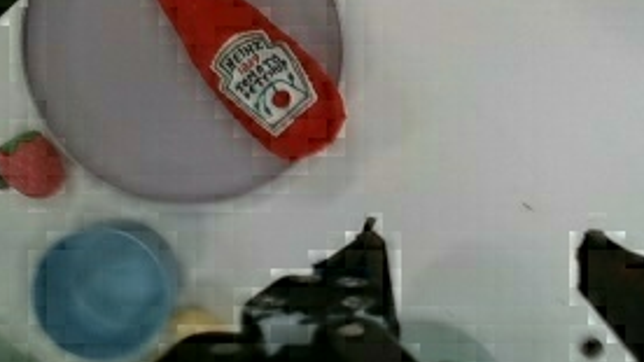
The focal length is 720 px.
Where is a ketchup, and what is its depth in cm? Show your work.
Position in the image: (243, 61)
Edges: (198, 69), (257, 9)
Size in the image = sqrt((257 - 198)^2 + (69 - 9)^2) = 84 px
Real size: about 6.0 cm
Distance from the camera = focal length * real size / size in the image = 720 * 6.0 / 84 = 51.4 cm
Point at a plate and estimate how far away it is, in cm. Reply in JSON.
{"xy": [110, 68], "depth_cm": 55.3}
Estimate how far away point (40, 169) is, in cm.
53.4
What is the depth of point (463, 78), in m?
0.574
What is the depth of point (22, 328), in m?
0.548
